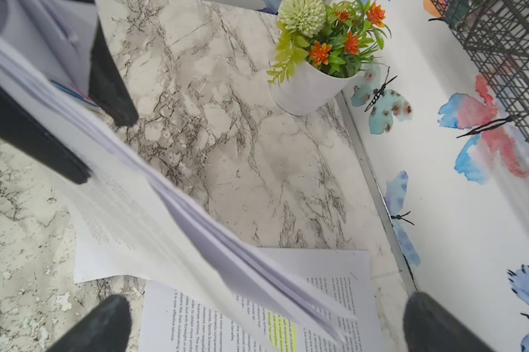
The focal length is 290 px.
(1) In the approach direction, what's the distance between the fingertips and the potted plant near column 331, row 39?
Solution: 35 centimeters
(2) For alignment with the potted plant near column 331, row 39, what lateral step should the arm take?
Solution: 9 centimeters right
